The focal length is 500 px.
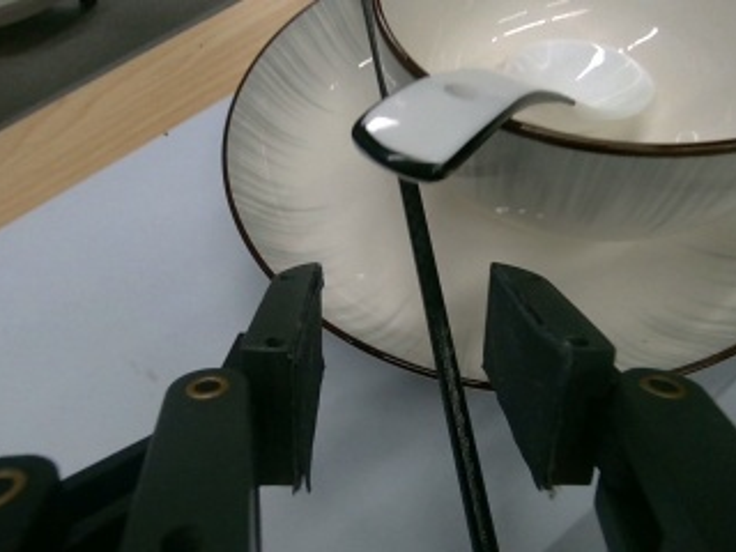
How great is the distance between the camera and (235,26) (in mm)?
276

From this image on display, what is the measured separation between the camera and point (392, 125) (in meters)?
0.07

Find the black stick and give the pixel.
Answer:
[435,334]

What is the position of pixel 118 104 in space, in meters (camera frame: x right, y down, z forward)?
(-0.130, -0.089, 0.254)

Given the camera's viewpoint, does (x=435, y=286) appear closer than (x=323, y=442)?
Yes

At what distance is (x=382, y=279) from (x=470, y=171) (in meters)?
0.05

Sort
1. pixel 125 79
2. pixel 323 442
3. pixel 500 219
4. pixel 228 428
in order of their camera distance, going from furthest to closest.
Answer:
1. pixel 125 79
2. pixel 500 219
3. pixel 323 442
4. pixel 228 428

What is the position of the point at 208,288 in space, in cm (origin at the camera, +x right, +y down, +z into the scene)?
(-5.4, 0.4, 16.9)

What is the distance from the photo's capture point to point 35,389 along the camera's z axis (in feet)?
0.52

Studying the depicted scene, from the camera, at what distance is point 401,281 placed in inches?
5.95

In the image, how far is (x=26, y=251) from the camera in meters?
0.19

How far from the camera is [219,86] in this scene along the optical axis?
253mm

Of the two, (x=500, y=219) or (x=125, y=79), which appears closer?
(x=500, y=219)

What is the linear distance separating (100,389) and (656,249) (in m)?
0.17

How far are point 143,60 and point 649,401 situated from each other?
0.29 m

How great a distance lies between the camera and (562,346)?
72 millimetres

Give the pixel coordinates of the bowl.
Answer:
[675, 139]

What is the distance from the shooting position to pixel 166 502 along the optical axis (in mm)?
51

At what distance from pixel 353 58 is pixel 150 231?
0.10 metres
